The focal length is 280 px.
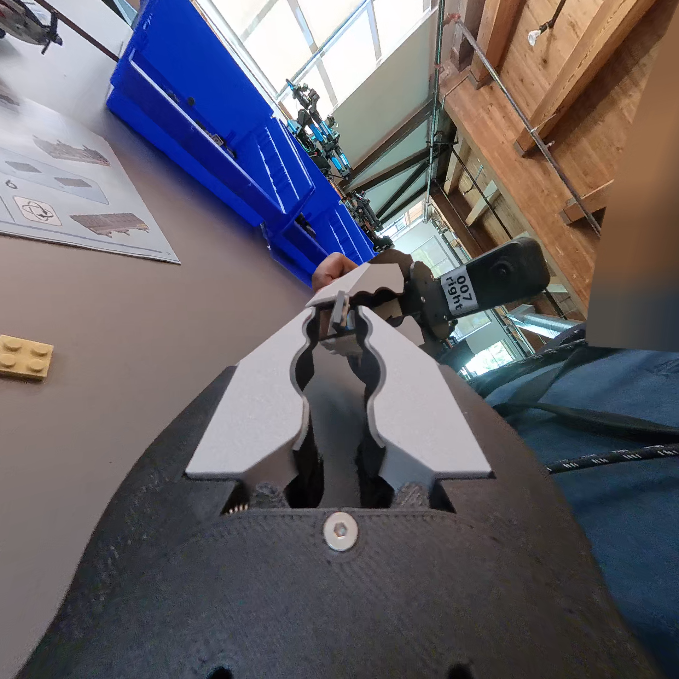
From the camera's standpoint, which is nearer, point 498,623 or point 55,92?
point 498,623

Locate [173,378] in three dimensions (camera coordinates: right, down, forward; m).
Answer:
(-0.099, 0.023, 0.170)

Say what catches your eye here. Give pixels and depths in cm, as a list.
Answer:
- tan plate (24,356): 11.5 cm

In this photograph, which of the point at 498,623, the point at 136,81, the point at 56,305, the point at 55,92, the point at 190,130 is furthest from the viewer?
the point at 190,130

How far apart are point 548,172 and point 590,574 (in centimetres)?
564.6

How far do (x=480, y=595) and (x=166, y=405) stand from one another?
0.537 ft

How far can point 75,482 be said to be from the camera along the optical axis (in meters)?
0.110

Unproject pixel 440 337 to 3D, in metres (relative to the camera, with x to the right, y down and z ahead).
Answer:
(0.089, -0.002, 0.249)

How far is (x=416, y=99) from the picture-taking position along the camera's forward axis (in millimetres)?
4630

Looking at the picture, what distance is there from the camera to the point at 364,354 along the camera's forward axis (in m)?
0.106

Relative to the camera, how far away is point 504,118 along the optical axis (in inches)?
166.14

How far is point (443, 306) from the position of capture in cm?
26.9

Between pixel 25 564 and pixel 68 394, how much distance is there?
0.061 meters

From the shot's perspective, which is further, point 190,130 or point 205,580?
point 190,130

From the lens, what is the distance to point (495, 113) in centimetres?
424.3

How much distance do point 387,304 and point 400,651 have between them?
0.215m

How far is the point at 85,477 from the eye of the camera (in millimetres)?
113

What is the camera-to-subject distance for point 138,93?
0.844ft
